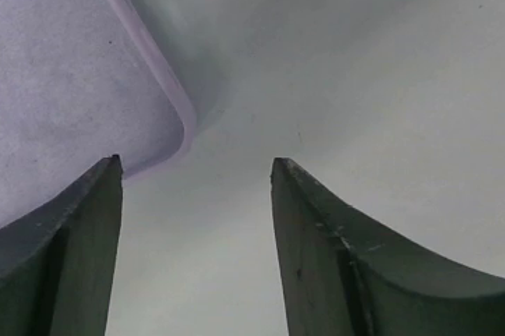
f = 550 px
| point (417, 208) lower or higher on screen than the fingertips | lower |
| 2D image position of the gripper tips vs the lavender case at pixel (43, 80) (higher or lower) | lower |
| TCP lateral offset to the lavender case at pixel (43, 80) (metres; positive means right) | -0.05 |
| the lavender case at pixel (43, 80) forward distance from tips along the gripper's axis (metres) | 0.04 |
